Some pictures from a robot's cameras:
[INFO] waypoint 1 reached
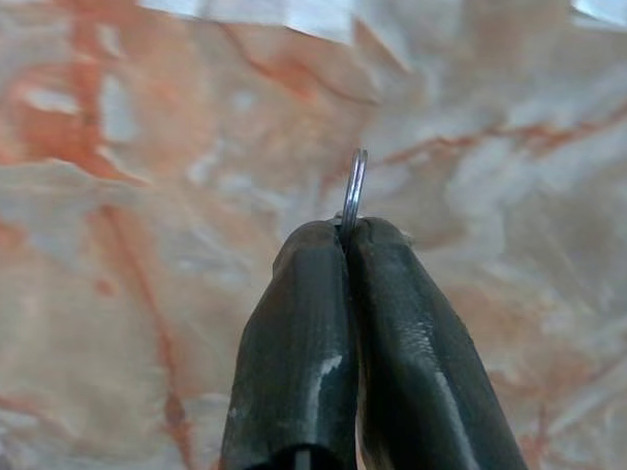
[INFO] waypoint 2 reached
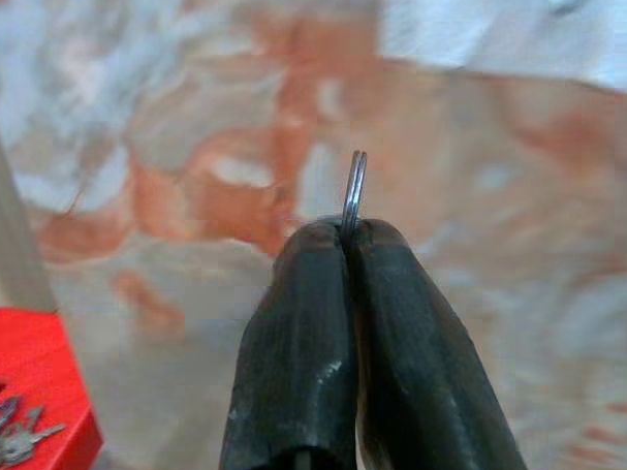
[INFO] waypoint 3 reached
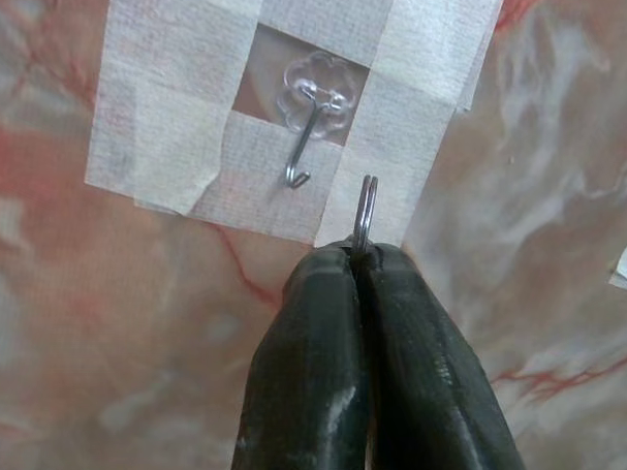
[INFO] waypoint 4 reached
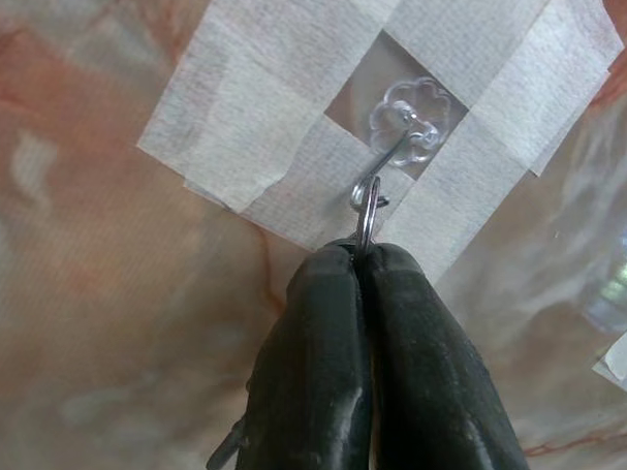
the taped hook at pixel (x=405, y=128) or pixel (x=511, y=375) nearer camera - the taped hook at pixel (x=405, y=128)
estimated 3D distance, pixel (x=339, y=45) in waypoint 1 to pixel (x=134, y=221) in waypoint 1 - 15 centimetres
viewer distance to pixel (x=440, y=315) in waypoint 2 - 6 centimetres
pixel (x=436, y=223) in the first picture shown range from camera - 26 centimetres
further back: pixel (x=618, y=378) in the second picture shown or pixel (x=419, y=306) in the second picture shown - pixel (x=618, y=378) in the second picture shown
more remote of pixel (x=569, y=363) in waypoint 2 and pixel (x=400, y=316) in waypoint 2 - pixel (x=569, y=363) in waypoint 2
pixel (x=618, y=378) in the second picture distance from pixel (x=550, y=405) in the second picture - 3 centimetres
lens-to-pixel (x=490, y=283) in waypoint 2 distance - 16 centimetres
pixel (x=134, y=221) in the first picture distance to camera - 24 centimetres
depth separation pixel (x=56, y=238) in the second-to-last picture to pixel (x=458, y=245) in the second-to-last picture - 4 centimetres
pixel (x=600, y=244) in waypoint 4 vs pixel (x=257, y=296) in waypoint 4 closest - pixel (x=257, y=296) in waypoint 4
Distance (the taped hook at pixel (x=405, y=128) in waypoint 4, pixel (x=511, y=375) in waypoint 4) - 12 centimetres
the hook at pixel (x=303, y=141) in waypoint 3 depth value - 13 centimetres
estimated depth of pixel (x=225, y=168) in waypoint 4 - 10 centimetres
